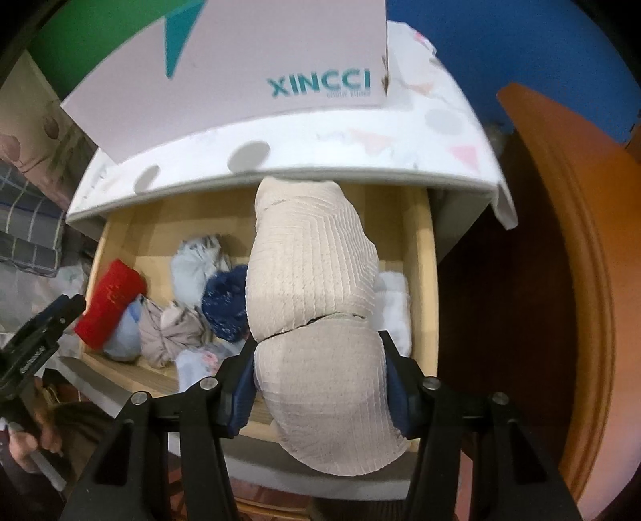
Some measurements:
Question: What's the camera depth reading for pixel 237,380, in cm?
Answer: 7.7 centimeters

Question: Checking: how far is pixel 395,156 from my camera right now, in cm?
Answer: 13.8 centimeters

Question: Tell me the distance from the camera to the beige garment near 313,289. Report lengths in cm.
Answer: 9.4 centimeters

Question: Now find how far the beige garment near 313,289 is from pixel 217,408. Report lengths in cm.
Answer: 5.6 centimeters

